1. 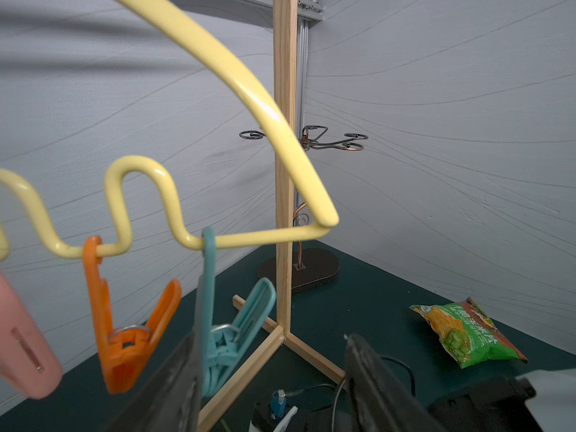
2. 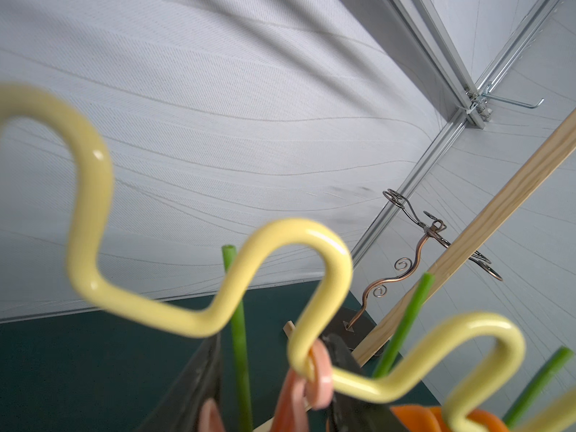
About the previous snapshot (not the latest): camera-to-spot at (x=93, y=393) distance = 14.9 inches
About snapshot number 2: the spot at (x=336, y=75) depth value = 15.0 inches
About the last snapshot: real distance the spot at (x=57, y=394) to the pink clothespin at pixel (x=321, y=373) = 15.5 inches
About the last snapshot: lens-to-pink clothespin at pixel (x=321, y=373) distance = 2.9 inches
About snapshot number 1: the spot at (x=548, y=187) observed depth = 17.9 inches
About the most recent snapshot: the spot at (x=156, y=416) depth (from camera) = 2.4 inches
